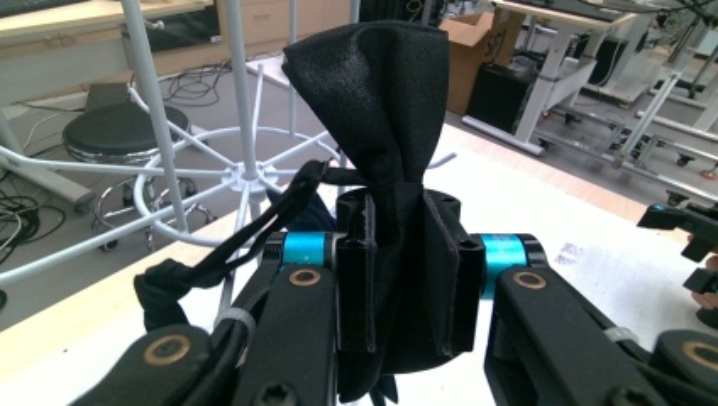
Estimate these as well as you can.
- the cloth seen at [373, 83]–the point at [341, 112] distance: 1.0 cm
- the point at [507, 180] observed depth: 58.3 cm
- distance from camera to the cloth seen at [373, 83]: 8.4 cm
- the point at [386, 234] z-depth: 8.7 cm
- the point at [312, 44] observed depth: 8.1 cm
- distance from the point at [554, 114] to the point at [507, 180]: 218.3 cm
